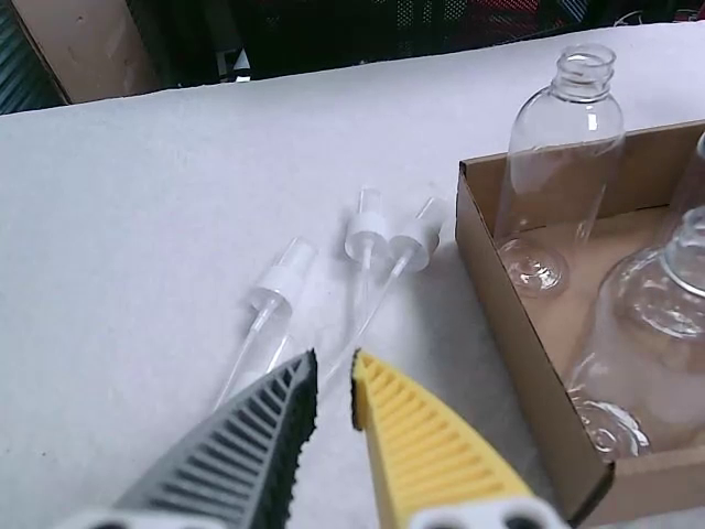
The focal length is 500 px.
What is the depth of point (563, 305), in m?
0.242
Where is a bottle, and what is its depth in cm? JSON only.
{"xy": [554, 184], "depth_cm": 20.2}
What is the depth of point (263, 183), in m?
0.337
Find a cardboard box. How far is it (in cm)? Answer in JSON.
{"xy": [657, 482], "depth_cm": 14.9}
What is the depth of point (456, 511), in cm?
7.6
